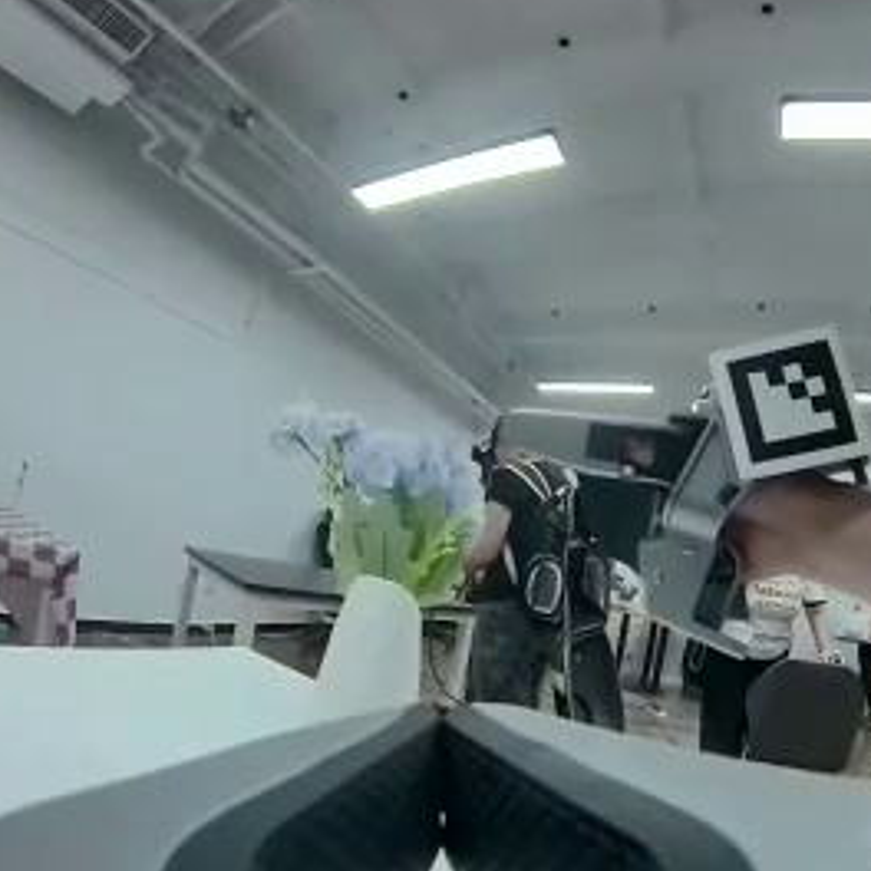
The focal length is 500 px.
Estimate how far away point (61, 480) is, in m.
2.482
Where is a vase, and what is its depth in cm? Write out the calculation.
Location: (367, 635)
Edge pixels: (328, 649), (420, 649)
Span in the image = 420 - 328 = 92 px
Real span ≈ 6.2 cm
Distance from the camera = focal length × real span / span in the image = 500 × 6.2 / 92 = 33.7 cm
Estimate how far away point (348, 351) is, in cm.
435.9
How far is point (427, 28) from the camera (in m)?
2.133
